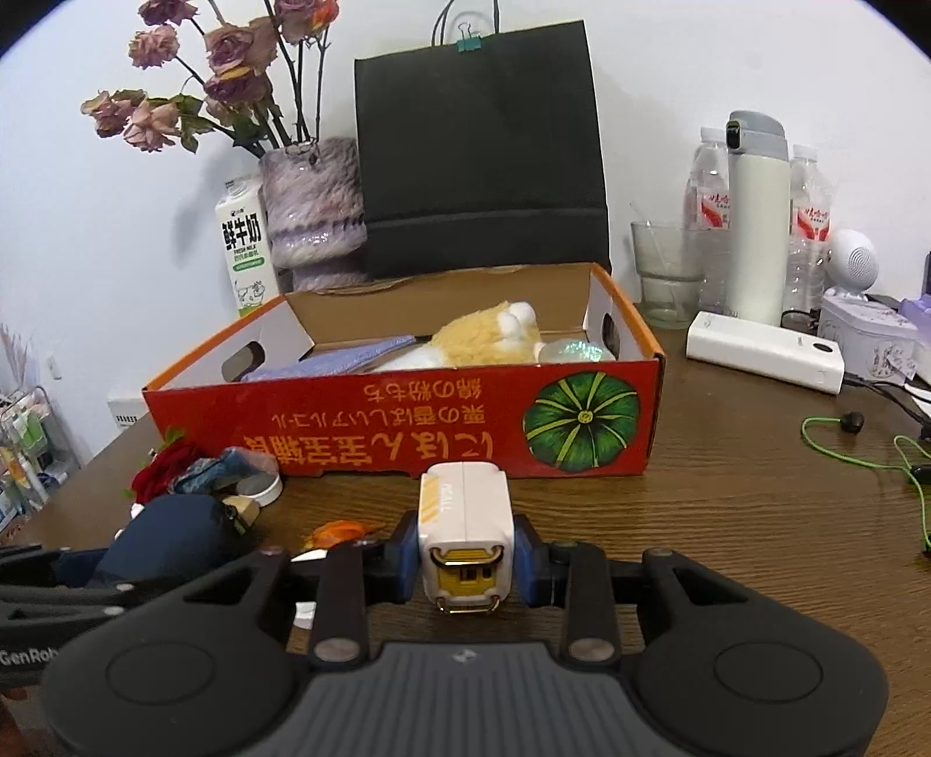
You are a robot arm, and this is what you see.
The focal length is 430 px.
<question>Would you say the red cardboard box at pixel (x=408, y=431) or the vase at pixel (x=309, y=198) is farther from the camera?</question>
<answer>the vase</answer>
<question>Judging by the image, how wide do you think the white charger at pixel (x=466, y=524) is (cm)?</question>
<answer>2.8 cm</answer>
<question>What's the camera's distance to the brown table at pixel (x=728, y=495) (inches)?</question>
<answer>7.9 in</answer>
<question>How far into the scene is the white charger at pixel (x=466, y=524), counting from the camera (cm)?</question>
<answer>12.4 cm</answer>
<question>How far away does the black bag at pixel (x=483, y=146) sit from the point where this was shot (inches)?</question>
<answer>14.5 in</answer>
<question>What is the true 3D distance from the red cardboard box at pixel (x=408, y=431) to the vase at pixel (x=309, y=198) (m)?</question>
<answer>0.350 m</answer>
